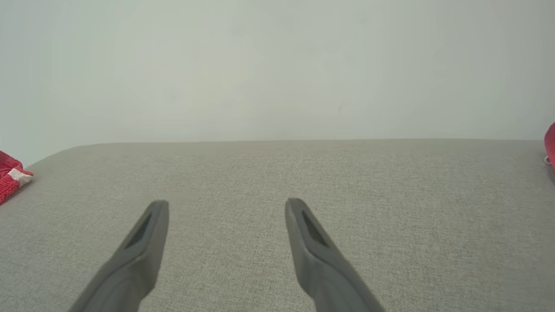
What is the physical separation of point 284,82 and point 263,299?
0.451 metres

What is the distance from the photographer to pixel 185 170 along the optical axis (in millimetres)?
371

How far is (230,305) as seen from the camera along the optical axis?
0.604ft

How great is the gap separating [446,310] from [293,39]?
18.66 inches

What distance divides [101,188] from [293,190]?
250mm

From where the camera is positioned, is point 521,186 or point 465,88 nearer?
point 521,186

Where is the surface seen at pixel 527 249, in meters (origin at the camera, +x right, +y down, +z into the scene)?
(0.169, 0.063, 0.206)

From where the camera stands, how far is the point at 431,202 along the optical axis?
26.3cm

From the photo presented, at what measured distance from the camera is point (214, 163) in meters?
0.384

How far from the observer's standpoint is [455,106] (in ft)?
1.700

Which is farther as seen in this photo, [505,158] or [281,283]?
[505,158]

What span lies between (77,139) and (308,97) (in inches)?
25.74

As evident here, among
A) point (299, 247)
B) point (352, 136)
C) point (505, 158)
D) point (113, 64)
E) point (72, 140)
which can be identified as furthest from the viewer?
point (72, 140)

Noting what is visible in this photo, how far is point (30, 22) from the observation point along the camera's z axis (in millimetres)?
661

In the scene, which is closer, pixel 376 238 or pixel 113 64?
pixel 376 238

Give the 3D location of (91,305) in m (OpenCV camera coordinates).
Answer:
(-0.042, 0.034, 0.057)

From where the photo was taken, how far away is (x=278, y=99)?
0.589 m

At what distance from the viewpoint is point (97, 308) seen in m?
0.057

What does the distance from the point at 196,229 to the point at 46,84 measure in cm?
75.6

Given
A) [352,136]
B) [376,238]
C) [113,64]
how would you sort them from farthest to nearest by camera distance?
[113,64]
[352,136]
[376,238]

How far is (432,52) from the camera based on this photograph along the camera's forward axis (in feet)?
1.637

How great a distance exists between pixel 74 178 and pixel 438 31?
1.901ft

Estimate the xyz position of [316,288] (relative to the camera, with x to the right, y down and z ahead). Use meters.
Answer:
(0.011, 0.036, 0.078)
